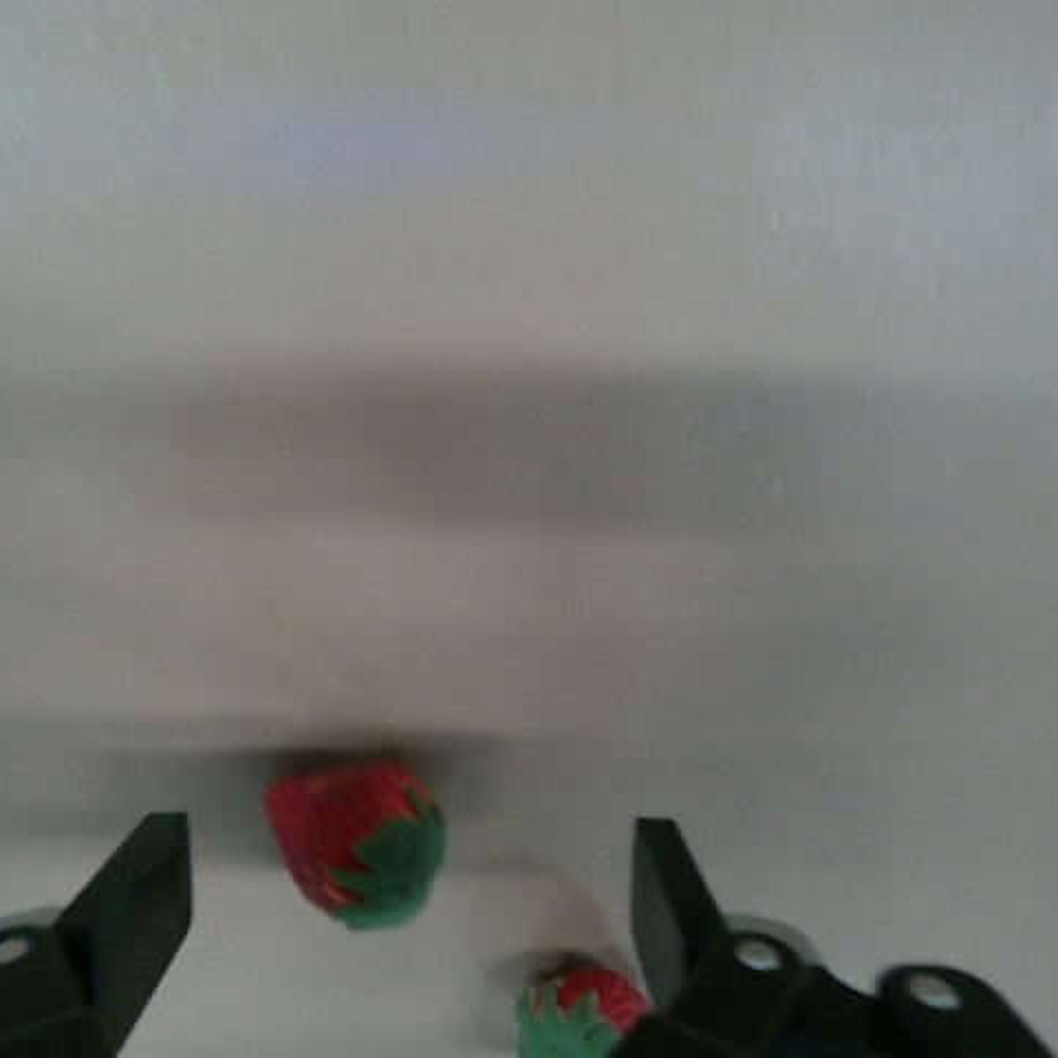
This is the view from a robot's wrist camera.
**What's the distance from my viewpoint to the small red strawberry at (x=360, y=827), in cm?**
~16.8 cm

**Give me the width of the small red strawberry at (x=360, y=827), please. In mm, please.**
~32 mm

